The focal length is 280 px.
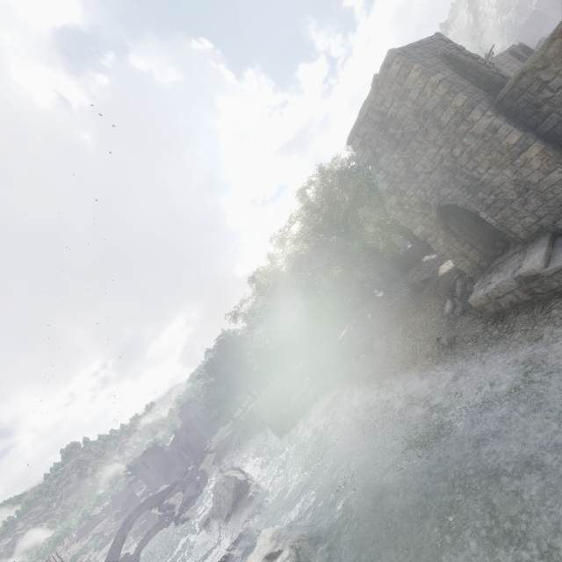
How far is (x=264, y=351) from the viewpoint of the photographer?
34.9 m

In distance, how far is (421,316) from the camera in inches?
730

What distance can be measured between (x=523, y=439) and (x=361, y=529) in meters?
7.39

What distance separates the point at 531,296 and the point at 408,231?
20624 mm

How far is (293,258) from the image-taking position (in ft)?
73.7

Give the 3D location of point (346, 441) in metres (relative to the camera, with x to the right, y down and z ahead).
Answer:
(4.11, 10.06, 17.64)

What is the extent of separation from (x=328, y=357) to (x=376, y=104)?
79.2 ft

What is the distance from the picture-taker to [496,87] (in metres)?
12.9

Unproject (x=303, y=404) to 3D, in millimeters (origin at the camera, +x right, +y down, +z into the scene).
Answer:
(2178, 11999, 27328)

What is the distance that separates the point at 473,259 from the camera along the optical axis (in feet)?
46.7

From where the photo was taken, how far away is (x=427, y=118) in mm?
12070

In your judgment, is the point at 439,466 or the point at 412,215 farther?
the point at 412,215

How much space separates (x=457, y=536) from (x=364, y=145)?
15.8m

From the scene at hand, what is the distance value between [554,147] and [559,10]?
86.9 metres

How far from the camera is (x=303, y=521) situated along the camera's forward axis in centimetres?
1561

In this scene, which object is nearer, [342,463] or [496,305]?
[496,305]

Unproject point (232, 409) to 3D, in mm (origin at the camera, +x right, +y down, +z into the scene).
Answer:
(-12726, 33592, 73375)

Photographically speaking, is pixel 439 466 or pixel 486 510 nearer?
pixel 486 510

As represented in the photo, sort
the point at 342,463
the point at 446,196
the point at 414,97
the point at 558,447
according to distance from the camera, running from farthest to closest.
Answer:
the point at 342,463, the point at 446,196, the point at 414,97, the point at 558,447

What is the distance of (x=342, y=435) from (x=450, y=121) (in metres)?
18.3

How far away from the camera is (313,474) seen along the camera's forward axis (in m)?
18.7

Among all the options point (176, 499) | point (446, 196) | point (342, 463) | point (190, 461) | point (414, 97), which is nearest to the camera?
point (414, 97)

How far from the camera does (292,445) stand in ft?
82.4
